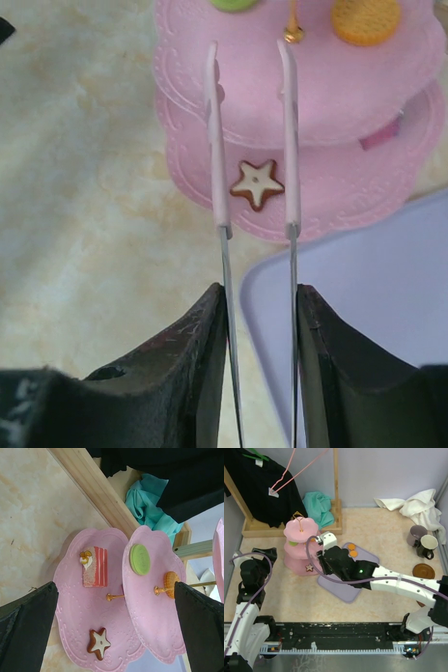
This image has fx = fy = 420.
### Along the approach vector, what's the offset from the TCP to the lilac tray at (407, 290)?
11 centimetres

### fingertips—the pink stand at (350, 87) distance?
19 centimetres

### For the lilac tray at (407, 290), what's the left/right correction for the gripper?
right by 12 centimetres

